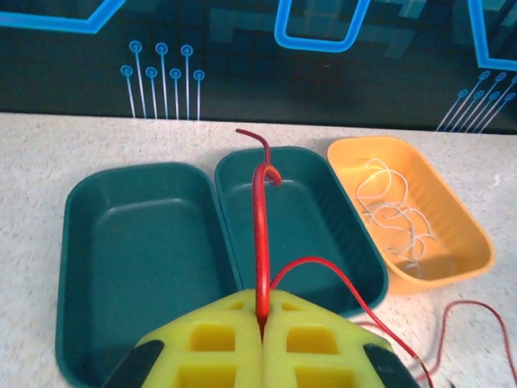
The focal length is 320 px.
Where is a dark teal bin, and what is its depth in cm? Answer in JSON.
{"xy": [148, 258], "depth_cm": 38.0}
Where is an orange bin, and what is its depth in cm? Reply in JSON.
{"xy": [458, 255], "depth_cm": 43.5}
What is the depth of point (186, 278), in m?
0.37
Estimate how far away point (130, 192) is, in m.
0.41
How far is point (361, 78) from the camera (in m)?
0.55
